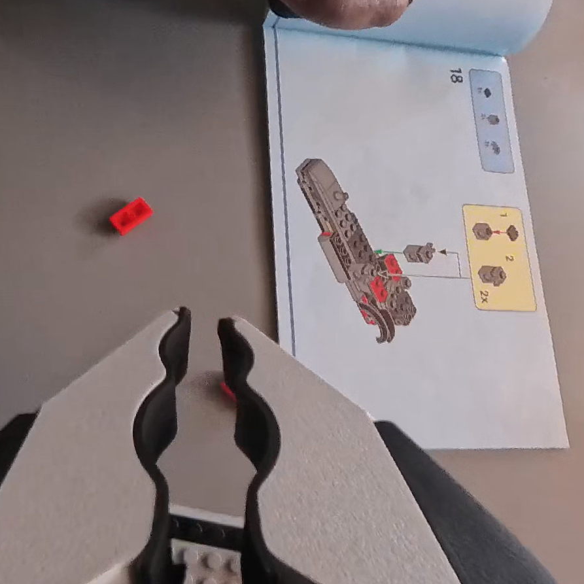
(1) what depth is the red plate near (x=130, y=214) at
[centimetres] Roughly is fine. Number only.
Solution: 21
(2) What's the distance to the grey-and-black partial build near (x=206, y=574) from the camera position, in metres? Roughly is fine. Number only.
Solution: 0.16
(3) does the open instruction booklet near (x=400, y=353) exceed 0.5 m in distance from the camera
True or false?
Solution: False
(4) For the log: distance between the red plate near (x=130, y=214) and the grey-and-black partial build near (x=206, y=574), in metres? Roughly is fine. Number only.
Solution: 0.14
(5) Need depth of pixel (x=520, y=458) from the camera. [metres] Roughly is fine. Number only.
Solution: 0.23
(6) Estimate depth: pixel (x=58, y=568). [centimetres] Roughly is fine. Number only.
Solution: 6
